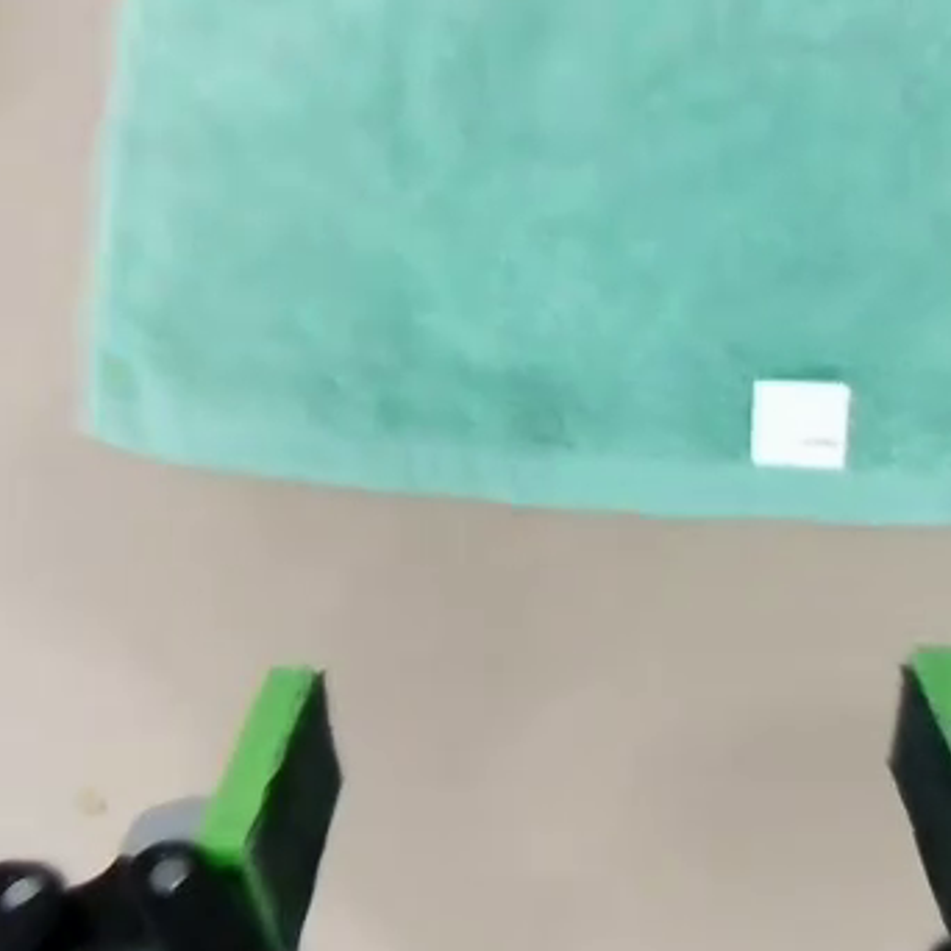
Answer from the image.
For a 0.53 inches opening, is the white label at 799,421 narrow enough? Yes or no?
No
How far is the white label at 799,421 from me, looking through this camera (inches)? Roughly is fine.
Roughly 13 inches from the viewpoint.
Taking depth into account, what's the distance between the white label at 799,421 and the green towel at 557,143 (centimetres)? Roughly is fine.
Roughly 13 centimetres in a straight line.
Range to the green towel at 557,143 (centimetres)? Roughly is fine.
34 centimetres, roughly.
